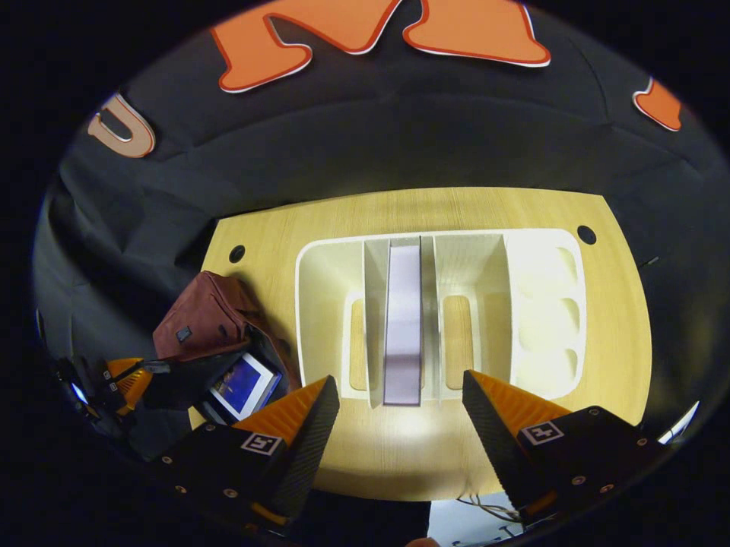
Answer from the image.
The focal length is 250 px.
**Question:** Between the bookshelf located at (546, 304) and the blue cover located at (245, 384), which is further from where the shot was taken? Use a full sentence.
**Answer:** As for the blue cover located at (245, 384) and the bookshelf located at (546, 304), the farther away is the blue cover.

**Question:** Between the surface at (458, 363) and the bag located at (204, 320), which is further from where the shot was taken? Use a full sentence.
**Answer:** As for the bag located at (204, 320) and the surface at (458, 363), the farther away is the bag located at (204, 320).

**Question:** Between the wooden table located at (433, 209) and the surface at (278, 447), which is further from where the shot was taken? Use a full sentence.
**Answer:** As for the surface at (278, 447) and the wooden table located at (433, 209), the farther away is the wooden table located at (433, 209).

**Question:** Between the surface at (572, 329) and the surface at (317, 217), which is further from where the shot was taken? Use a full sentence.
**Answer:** As for the surface at (317, 217) and the surface at (572, 329), the farther away is the surface at (317, 217).

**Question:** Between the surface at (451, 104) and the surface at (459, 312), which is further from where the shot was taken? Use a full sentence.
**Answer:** As for the surface at (459, 312) and the surface at (451, 104), the farther away is the surface at (459, 312).

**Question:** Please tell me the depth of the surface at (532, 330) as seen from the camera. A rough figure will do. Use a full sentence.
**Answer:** The z-distance from the camera to the surface at (532, 330) is 21 cm.

